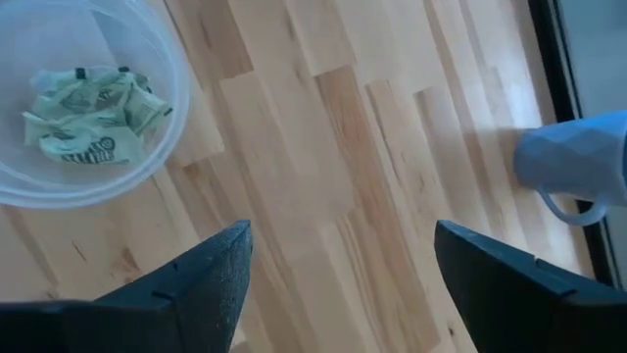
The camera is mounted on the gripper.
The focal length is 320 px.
How far forward is the cup at pixel <569, 155>, measured from the fingertips along where the gripper points? 18.9 centimeters
Should you shift left or right to be lined up with the cup at pixel <569, 155>? Right
